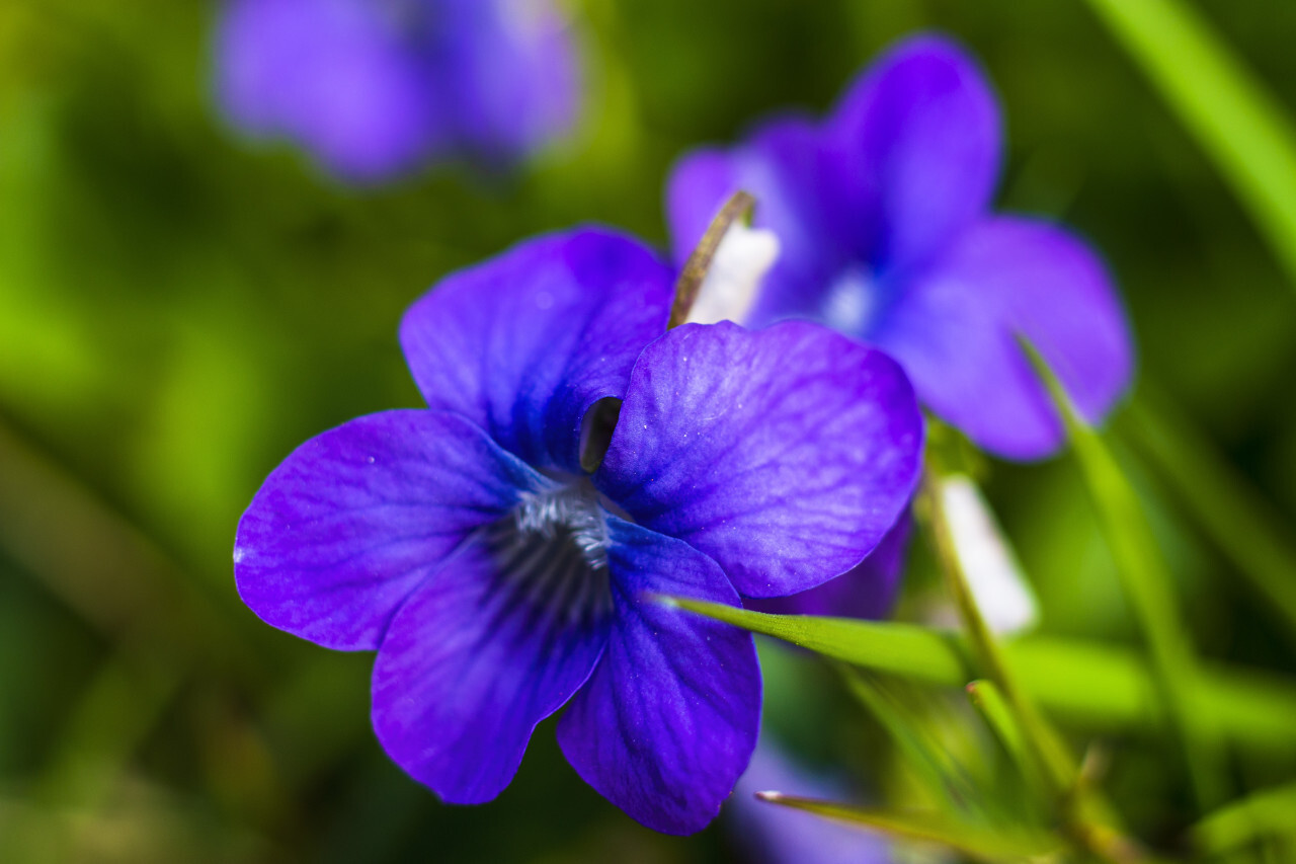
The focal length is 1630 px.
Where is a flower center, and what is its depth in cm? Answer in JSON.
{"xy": [556, 551], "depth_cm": 5.8}
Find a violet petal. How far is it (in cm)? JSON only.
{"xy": [767, 449], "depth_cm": 5.0}
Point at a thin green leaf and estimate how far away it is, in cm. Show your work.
Pixel: (1141, 583)
Edges: (1024, 338), (1218, 798)
Span in the image = sqrt((1218 - 1024)^2 + (798 - 338)^2) = 499 px
Physical span: about 2.0 cm
Depth = focal length * physical span / span in the image = 1630 * 2.0 / 499 = 6.5 cm
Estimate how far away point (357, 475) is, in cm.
5.3
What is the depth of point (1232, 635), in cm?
9.1
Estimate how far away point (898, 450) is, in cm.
5.0
